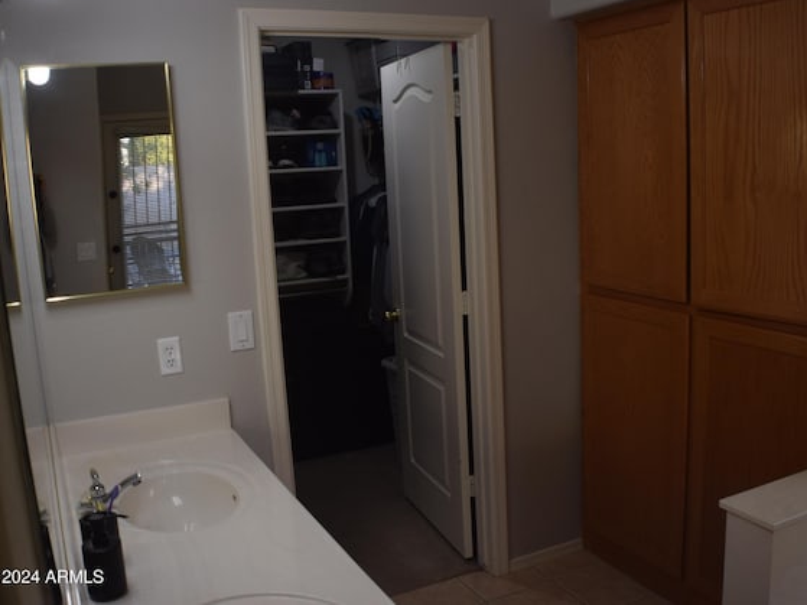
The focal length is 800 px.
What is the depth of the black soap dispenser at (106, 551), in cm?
144.3
